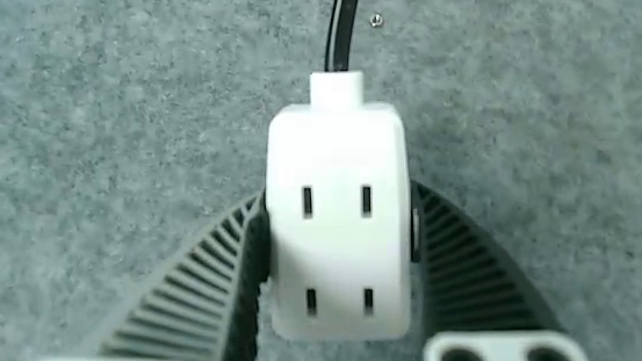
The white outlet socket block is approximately 3.0 cm in width.
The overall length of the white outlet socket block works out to 5.7 cm.
